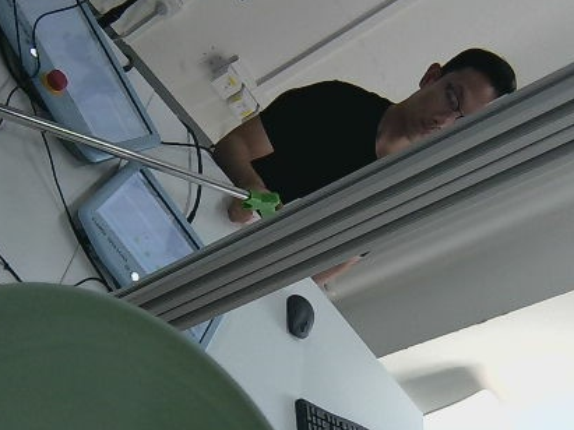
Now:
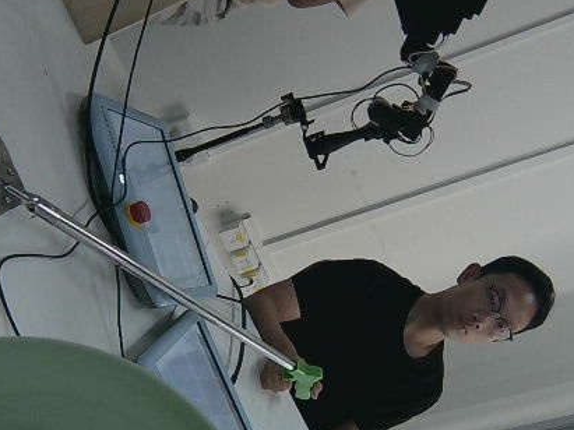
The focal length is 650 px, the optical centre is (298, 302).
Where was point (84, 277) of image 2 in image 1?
[16, 147]
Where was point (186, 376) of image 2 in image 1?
[134, 220]
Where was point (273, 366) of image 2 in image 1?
[235, 200]
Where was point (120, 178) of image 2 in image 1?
[32, 51]
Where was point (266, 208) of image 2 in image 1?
[254, 46]
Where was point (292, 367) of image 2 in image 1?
[247, 197]
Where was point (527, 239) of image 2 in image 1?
[519, 20]
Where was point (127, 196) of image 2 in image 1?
[42, 67]
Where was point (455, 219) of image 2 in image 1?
[444, 20]
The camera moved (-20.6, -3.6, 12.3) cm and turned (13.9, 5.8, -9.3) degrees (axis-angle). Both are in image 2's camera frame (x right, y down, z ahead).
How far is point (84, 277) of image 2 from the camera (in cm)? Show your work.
In image 1: (16, 147)
Lens distortion: small
Corrected for the turn = (16, 147) rotated by (-13.9, -5.8, 9.3) degrees = (-37, 254)
Shift in x = -37 - 84 = -121 px
Pixels from centre = -37 - 298 = -335 px
Depth = (focal length × move right - pixels from centre × move ahead) / shift = (650 × (-20.6) - (-335) × 12.3) / (-121) = (-13390 - (-4120.5)) / (-121) = -9269.5 / (-121) = 76.6 cm
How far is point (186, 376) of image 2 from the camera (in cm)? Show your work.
In image 1: (134, 220)
Lens distortion: small
Corrected for the turn = (134, 220) rotated by (-13.9, -5.8, 9.3) degrees = (66, 346)
Shift in x = 66 - 186 = -120 px
Pixels from centre = 66 - 298 = -232 px
Depth = (focal length × move right - pixels from centre × move ahead) / shift = (650 × (-20.6) - (-232) × 12.3) / (-120) = (-13390 - (-2853.6)) / (-120) = -10536.4 / (-120) = 87.8 cm
